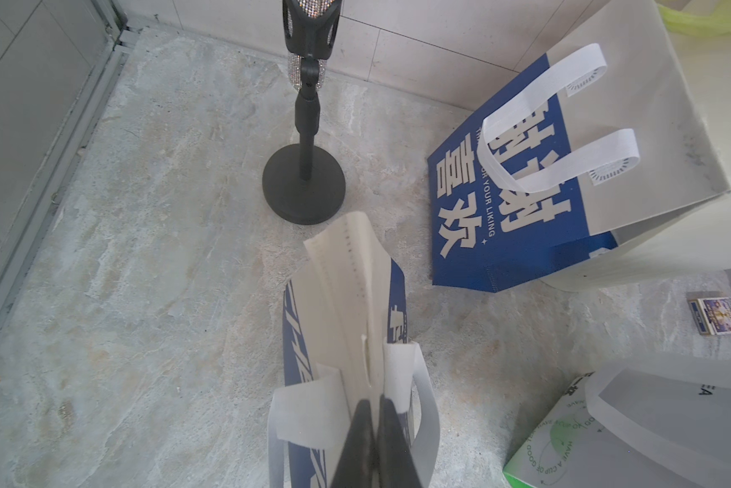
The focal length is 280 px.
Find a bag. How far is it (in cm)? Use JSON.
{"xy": [536, 201], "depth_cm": 27.8}
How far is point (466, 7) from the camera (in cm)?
40.5
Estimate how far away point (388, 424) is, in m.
0.08
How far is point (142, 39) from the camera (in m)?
0.41
